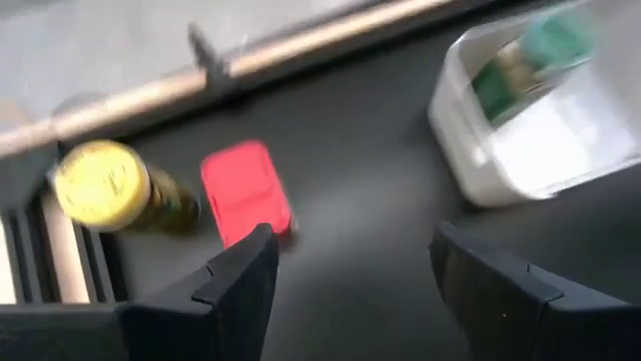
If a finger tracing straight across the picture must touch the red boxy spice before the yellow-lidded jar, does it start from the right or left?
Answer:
right
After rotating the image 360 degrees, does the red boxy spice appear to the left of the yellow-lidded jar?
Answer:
no
